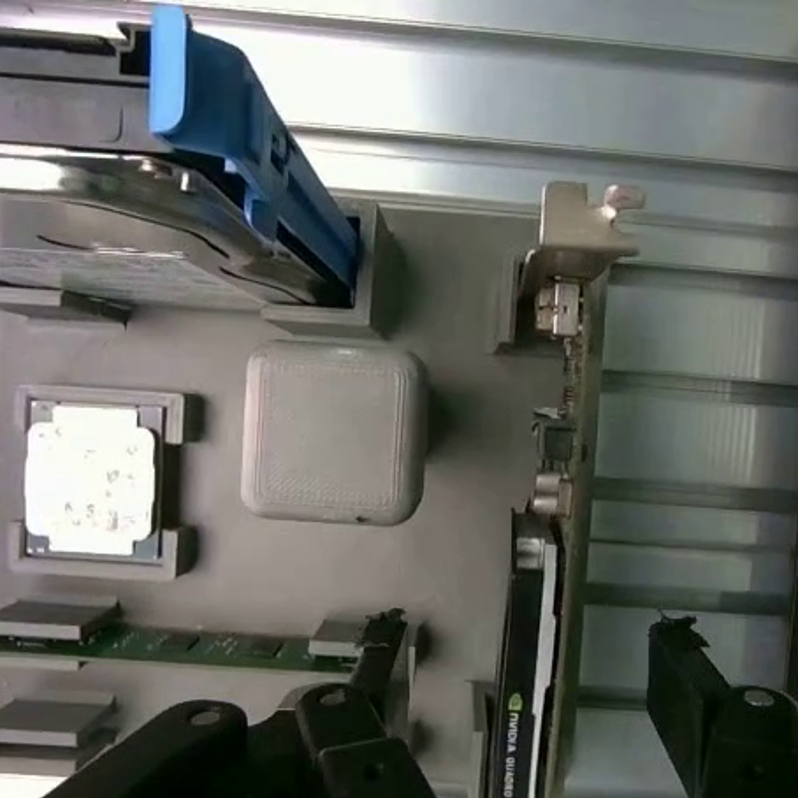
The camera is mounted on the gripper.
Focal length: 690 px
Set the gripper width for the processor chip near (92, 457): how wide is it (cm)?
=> Somewhere near 4.4 cm.
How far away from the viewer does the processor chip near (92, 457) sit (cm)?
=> I'd estimate 23.0 cm.
